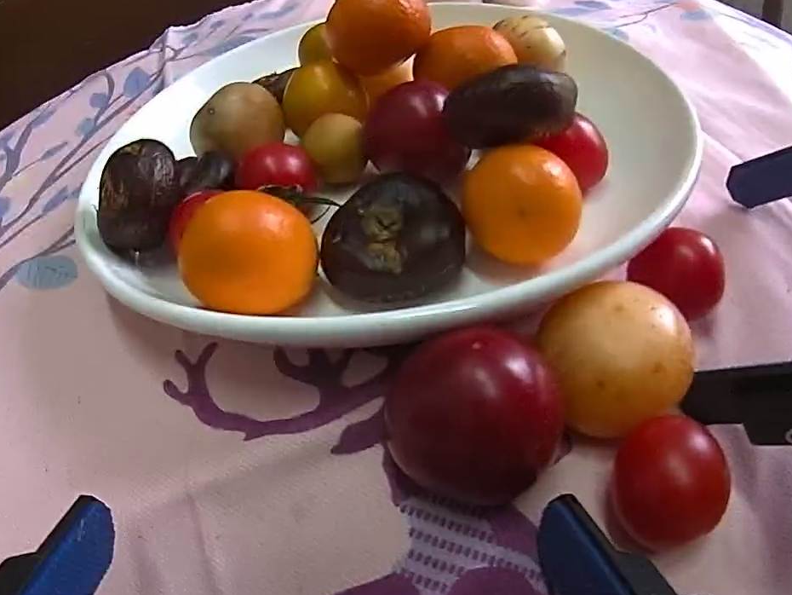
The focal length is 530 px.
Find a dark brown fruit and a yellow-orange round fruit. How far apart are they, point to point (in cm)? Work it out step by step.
Dark brown fruit: at (397, 239), depth ≈ 14.3 cm
Yellow-orange round fruit: at (377, 23), depth ≈ 17.3 cm
Gap in the image plane ≈ 9.6 cm
Depth gap = 17.3 − 14.3 = 3.0 cm
Straight-line distance = √(gap in the image plane² + depth gap²) = √(9.6² + 3.0²) = 10.1 cm
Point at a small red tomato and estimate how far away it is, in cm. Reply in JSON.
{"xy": [671, 473], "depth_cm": 9.1}
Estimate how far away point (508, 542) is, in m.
0.113
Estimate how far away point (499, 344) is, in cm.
10.6
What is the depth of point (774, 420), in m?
0.088
